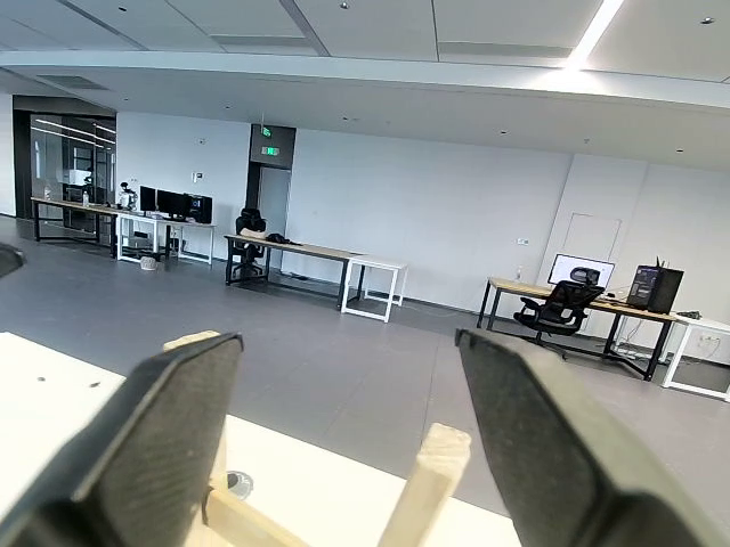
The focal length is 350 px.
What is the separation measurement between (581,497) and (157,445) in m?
0.073

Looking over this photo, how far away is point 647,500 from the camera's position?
0.158ft

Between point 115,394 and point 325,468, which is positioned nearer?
point 115,394

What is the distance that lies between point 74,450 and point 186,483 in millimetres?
24

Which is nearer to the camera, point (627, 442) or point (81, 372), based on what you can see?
point (627, 442)

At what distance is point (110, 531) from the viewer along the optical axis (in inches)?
2.07

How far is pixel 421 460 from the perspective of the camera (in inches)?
6.59

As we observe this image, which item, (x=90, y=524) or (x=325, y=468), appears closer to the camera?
(x=90, y=524)

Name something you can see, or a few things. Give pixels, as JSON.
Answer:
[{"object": "green sign", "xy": [266, 131]}]

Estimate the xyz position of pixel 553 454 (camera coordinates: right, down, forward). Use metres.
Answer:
(0.035, 0.027, 0.062)

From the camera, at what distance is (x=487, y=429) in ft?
0.272

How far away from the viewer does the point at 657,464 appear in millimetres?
53

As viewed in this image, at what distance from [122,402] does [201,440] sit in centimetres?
2.2

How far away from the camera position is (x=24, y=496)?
0.047 meters

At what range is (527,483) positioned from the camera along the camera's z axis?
0.225 feet

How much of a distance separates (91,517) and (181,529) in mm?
26

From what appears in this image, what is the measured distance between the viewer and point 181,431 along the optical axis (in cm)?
7.0

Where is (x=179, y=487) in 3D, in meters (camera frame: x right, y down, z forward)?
(-0.035, 0.036, 0.068)
